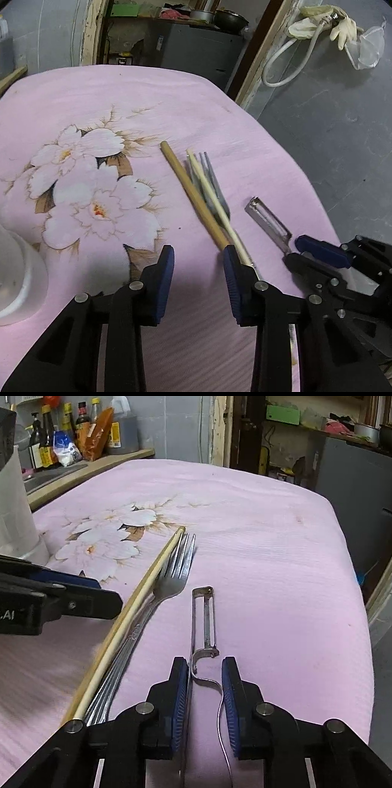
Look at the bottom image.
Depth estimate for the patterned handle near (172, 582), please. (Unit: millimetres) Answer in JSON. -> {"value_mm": 181}
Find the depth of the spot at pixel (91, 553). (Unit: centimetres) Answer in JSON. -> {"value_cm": 21.2}
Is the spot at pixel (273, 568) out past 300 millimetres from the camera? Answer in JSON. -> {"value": false}
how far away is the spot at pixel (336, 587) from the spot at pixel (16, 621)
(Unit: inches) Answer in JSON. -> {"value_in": 8.3}
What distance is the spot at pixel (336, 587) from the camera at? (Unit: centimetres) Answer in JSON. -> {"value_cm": 16.9}
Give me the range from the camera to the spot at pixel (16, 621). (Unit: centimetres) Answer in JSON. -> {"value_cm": 7.1}
